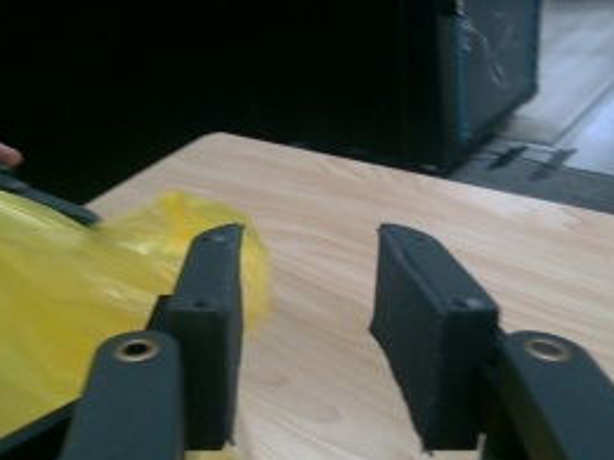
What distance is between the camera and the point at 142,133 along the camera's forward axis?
124.3cm

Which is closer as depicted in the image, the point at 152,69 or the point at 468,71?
the point at 152,69

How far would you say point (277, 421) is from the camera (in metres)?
0.295

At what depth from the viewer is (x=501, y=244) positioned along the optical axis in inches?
15.27

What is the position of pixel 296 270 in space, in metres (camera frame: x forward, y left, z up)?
(0.407, 0.009, -0.032)

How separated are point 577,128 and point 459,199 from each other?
156.4 centimetres

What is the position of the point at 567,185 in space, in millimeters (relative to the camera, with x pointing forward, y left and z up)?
(1530, -745, 129)

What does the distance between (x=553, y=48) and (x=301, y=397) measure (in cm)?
252.3

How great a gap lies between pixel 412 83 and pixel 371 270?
1150 mm

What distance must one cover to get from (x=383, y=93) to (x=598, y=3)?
2.038m

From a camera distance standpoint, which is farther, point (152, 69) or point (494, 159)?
point (494, 159)

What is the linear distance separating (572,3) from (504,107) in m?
1.596

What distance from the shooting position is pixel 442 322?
0.240 feet

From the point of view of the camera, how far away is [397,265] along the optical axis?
0.089m

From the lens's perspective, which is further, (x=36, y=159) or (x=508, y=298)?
(x=36, y=159)

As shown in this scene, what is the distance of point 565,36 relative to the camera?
2485mm

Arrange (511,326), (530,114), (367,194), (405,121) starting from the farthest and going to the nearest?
(530,114), (405,121), (367,194), (511,326)

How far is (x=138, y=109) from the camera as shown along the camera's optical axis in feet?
3.991

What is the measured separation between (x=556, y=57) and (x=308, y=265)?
230.2 centimetres

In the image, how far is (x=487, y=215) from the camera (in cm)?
41.8

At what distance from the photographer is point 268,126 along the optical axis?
5.192ft

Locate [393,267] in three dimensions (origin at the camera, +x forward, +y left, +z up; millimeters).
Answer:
(92, -15, -7)

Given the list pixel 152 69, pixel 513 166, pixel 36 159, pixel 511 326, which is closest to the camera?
pixel 511 326
